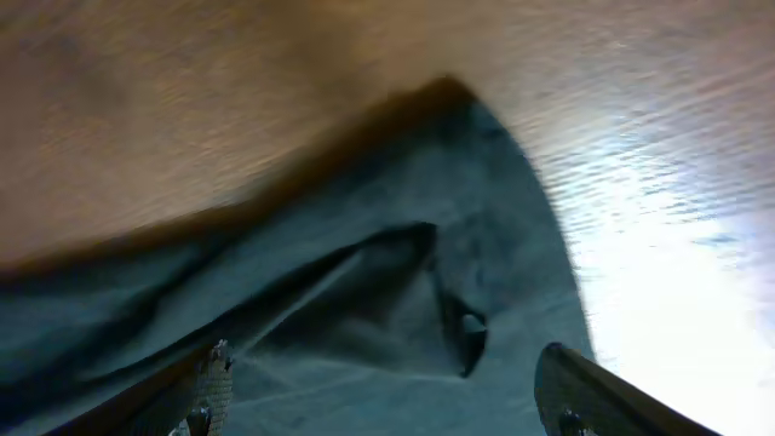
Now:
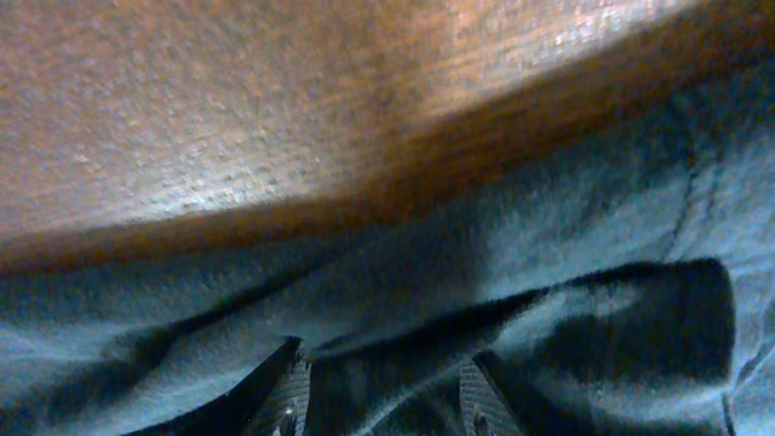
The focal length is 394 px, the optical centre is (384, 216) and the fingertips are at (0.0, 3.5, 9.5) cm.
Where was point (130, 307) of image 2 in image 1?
[129, 277]
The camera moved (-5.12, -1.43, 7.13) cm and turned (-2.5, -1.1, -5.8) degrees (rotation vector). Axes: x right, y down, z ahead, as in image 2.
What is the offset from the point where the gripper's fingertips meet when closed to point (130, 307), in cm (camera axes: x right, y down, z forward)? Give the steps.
In image 1: (129, 277)
Lens distortion: small
Without the rotation = (129, 277) rotated by (2.5, 1.1, 5.8) degrees = (137, 234)
Disparity in y = 234 - 307 = -73 px
Pixels from centre = 234 - 216 = 18 px
Depth = (focal length * move down - pixels from centre * move ahead) / disparity = (394 * (-1.43) - 18 * 7.13) / (-73) = (-563.42 - 128.34) / (-73) = -691.76 / (-73) = 9.5 cm
Right of the camera = (x - centre x) * depth / focal length = (130 - 384) * 9.5 / 394 = -6.1 cm
Down from the camera = (y - centre y) * depth / focal length = (307 - 216) * 9.5 / 394 = 2.2 cm
From the fingertips = (right, down, depth) - fingertips = (-6.1, 2.2, 9.5) - (0.0, 3.5, 9.5) = (-6.1, -1.3, 0.0) cm
Between the fingers? no
